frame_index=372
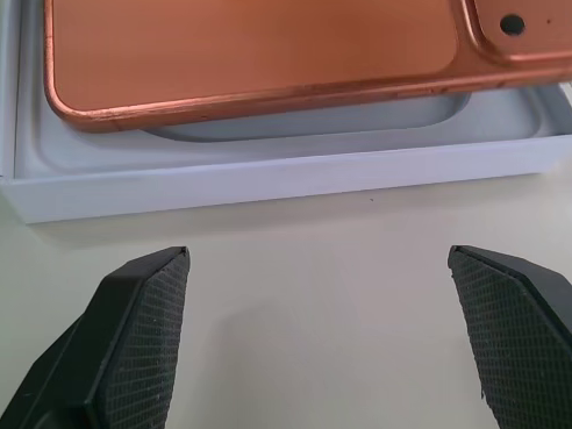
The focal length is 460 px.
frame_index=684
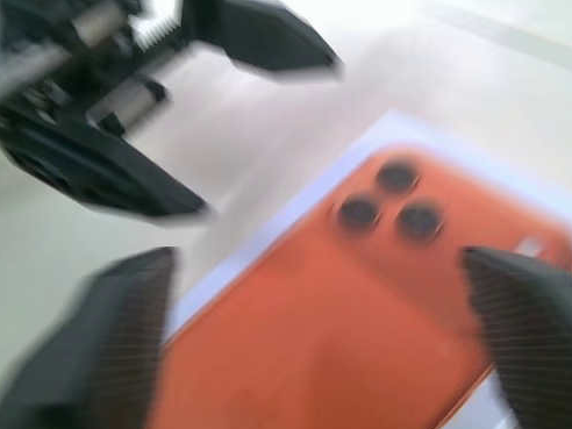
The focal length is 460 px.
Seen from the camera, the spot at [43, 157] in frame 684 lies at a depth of 15 centimetres.
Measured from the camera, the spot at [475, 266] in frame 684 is 10 centimetres away.
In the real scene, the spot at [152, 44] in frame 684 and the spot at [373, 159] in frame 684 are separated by 10 centimetres, point to point.
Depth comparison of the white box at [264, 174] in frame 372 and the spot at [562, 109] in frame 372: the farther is the spot at [562, 109] in frame 372.
